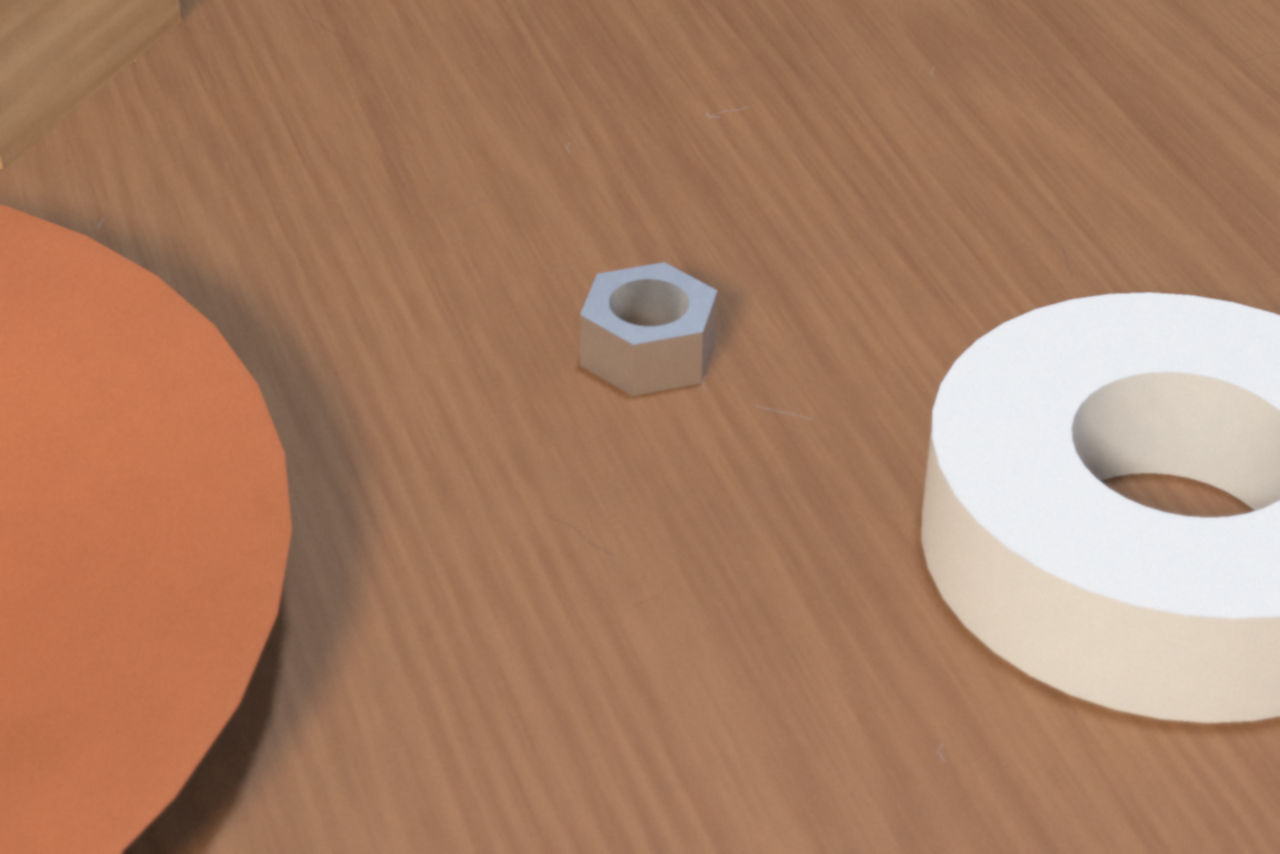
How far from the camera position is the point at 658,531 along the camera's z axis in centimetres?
34.5

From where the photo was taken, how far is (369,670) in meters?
0.322

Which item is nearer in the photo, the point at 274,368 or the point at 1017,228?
the point at 274,368

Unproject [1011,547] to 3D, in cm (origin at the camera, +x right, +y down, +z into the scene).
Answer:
(4.9, 1.6, 31.4)

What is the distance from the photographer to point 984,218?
0.408m

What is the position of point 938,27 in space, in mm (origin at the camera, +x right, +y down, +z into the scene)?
(57, -76, 459)

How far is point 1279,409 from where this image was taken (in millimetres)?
337

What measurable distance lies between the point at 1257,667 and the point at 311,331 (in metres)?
0.157

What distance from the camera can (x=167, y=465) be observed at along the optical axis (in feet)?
1.099

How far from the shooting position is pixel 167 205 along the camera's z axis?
409mm

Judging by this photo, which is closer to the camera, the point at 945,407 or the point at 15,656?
the point at 15,656

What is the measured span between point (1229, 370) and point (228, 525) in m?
0.143

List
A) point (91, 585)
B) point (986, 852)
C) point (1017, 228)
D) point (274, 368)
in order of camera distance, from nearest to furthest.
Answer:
point (986, 852)
point (91, 585)
point (274, 368)
point (1017, 228)

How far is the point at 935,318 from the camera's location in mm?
385

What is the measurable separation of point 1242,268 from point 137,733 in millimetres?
202

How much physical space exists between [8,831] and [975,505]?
13.1 cm

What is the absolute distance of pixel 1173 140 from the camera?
42.8 centimetres
